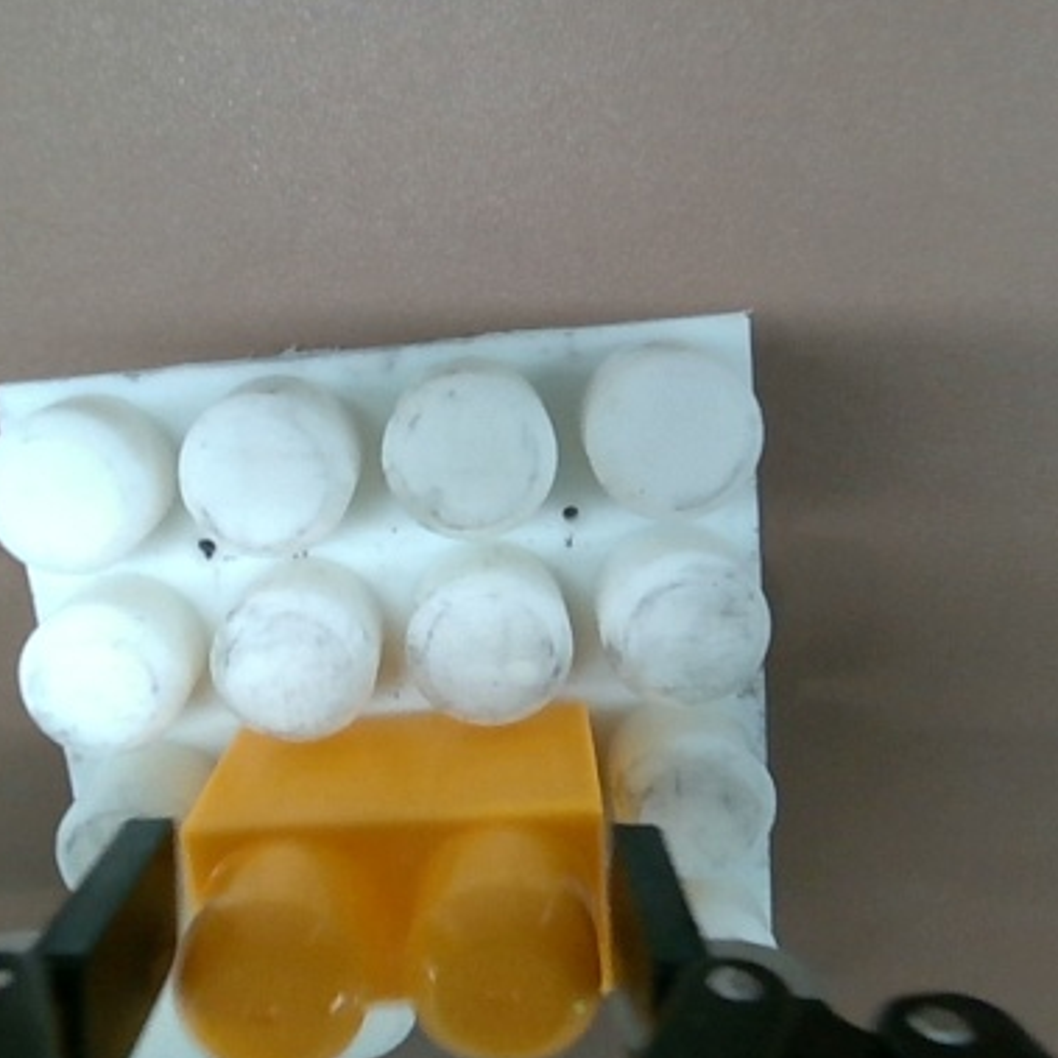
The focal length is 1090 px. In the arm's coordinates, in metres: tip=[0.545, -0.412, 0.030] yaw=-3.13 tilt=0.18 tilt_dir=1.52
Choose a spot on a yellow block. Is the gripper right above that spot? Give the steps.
Yellow block: pixel (397, 872)
Where the gripper would land: (393, 873)
Gap right in the picture ≈ 0.001 m
Gap up in the picture ≈ 0.006 m
Picture right, in the arm's axes = (cos(yaw), sin(yaw)) = (cos(-3.13), sin(-3.13)) = (-1.000, -0.012)
Picture up, in the arm's axes = (-sin(yaw), cos(yaw)) = (0.012, -1.000)
Move = gap right × picture right + gap up × picture up = 0.001 × (-1.000, -0.012) + 0.006 × (0.012, -1.000) = (-0.001, -0.006) m
Goal = tip + move = (0.545, -0.412) + (-0.001, -0.006) = (0.544, -0.418) m
Length of the move = √((-0.001)² + (-0.006)²) = 0.006 m
Lined up (within 0.02 m)? 0.006 < 0.02, so yes
